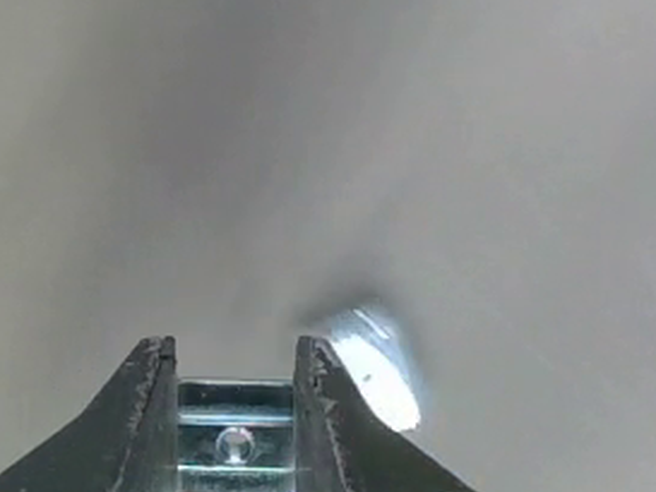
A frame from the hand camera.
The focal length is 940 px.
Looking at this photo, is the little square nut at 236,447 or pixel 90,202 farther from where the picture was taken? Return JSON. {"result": "pixel 90,202"}
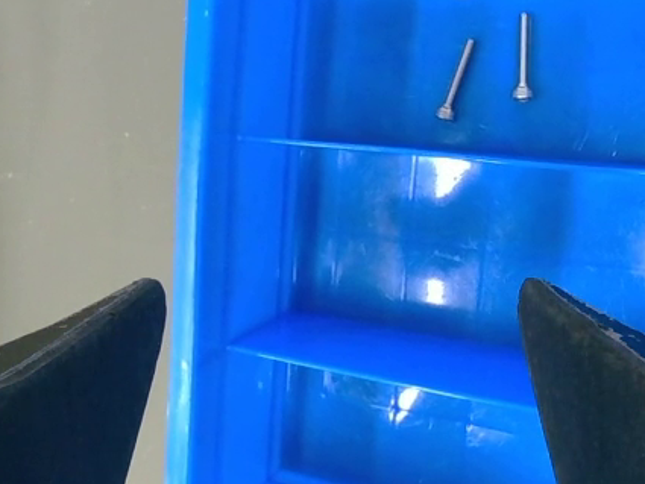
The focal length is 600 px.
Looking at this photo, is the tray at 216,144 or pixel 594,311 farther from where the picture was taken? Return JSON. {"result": "tray at 216,144"}
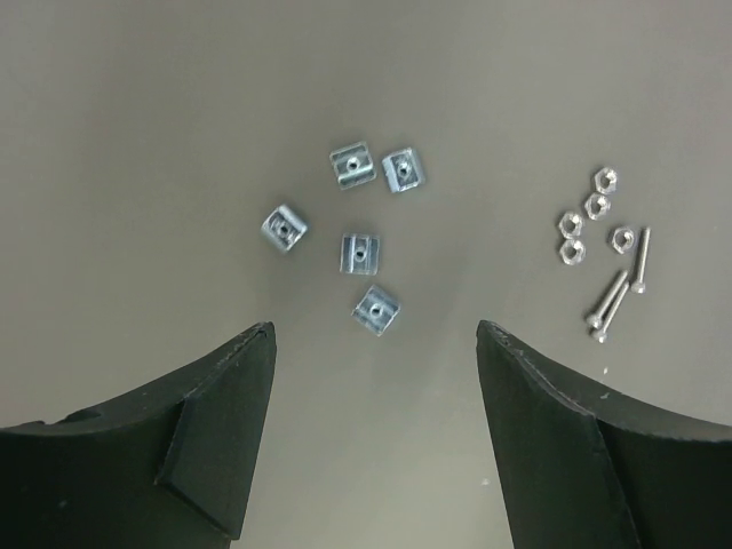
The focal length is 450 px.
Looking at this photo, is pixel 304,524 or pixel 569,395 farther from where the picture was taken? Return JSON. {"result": "pixel 304,524"}
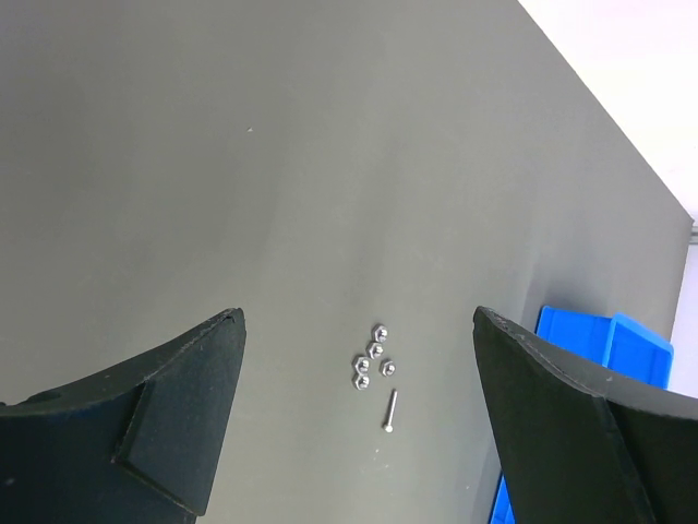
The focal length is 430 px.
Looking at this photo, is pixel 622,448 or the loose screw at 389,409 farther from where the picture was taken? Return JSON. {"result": "loose screw at 389,409"}
